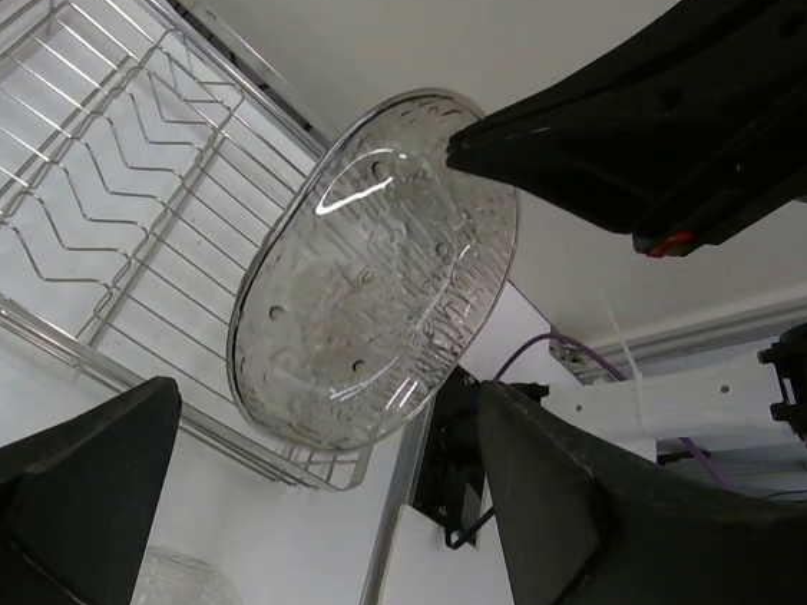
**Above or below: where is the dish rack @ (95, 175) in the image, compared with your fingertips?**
In the image, the dish rack @ (95, 175) is above the fingertips.

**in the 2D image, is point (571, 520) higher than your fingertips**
No.

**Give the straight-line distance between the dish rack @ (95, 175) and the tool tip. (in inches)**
16.4 inches from the fingertips.

